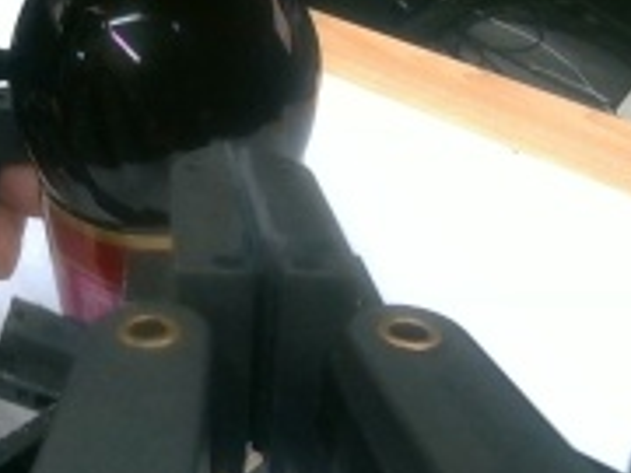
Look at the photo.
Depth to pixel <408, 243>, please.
It's roughly 352 mm from the lens.
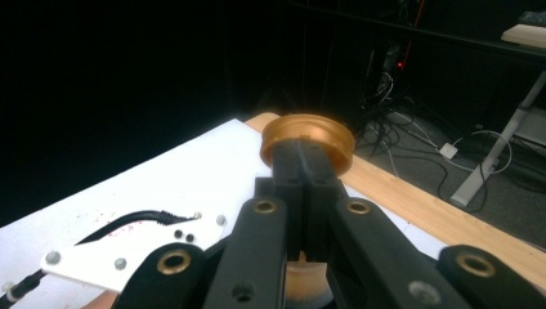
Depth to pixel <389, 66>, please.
It's roughly 1759 mm from the lens.
